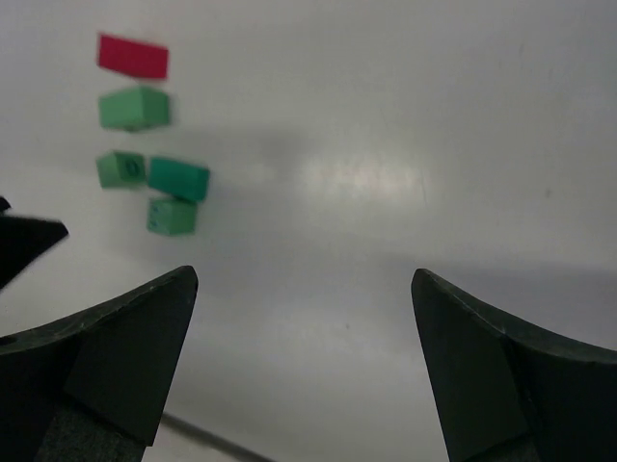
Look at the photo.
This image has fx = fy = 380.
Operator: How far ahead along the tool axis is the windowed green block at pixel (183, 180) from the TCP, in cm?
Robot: 16.2
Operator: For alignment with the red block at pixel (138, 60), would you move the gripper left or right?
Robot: left
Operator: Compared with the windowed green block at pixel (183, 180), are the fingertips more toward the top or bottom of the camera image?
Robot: bottom
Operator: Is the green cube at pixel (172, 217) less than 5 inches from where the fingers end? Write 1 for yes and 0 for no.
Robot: 0
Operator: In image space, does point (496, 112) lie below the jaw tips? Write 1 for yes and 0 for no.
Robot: 0
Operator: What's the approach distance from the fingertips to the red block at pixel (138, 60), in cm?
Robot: 25.3
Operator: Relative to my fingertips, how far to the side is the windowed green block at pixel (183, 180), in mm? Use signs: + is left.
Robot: 112
